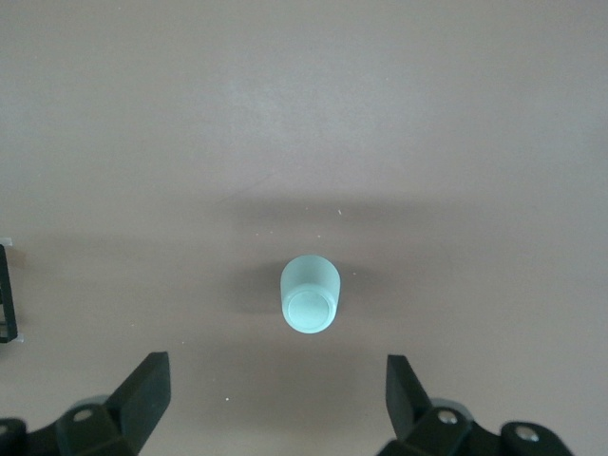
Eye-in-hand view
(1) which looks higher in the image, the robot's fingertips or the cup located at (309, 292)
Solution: the cup located at (309, 292)
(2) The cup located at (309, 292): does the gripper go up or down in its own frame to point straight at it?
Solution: down
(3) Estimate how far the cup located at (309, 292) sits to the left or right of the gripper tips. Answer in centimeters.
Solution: right by 1.6 centimeters
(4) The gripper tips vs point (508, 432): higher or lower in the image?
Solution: higher
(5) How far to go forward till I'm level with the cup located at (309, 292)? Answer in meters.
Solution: about 0.214 meters
